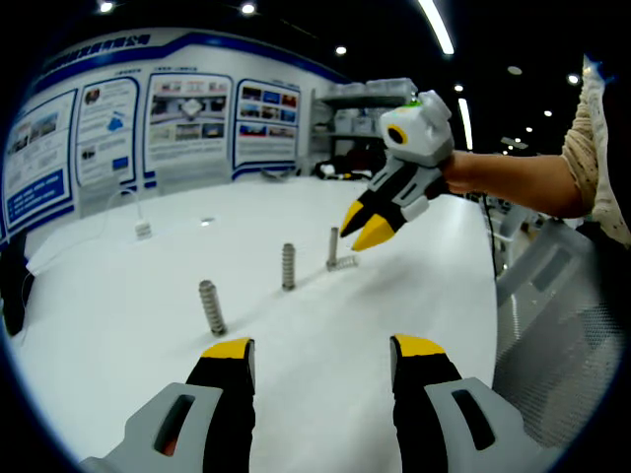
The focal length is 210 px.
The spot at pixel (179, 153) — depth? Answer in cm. 158.5 centimeters
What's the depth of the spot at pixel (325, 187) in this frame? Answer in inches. 39.2 inches
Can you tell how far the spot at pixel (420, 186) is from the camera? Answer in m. 0.200 meters
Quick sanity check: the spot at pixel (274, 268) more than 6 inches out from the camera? Yes
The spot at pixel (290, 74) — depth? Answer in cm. 211.0 centimeters
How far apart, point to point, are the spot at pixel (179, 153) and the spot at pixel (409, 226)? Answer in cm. 208.4 centimeters
